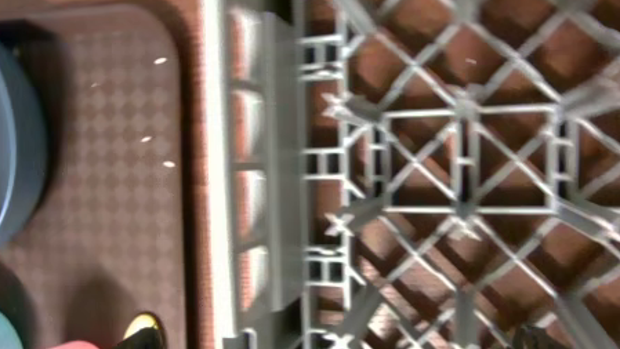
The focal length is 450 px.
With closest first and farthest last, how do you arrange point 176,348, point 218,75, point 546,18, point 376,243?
1. point 218,75
2. point 546,18
3. point 376,243
4. point 176,348

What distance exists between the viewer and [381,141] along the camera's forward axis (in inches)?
10.44

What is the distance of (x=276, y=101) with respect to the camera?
0.812 ft

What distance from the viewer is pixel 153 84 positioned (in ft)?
1.070

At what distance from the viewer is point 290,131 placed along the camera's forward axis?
0.865 ft

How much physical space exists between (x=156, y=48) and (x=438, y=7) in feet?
0.629

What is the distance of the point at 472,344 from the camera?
181 mm

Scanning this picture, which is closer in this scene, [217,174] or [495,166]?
[217,174]

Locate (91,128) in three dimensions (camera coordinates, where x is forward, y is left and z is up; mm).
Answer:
(347, 164, 34)

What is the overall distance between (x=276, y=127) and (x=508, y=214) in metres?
0.137

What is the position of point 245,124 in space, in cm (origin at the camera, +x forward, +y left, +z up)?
(23.2, 3.3, 2.5)

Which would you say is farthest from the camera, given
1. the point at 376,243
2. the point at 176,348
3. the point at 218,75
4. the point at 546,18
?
the point at 176,348

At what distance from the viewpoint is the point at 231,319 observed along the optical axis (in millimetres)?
204

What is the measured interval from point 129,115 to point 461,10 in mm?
237

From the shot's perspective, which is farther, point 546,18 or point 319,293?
point 319,293

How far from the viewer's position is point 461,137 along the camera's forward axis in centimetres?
24.9

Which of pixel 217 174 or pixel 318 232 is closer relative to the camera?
pixel 217 174

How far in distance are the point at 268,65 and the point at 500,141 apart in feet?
0.432

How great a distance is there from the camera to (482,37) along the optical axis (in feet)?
0.799

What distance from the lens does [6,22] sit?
0.350 meters

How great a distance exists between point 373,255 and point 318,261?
3.5cm

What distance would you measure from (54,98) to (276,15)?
212 millimetres

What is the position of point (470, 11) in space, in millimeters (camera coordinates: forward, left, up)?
(227, -81, 82)
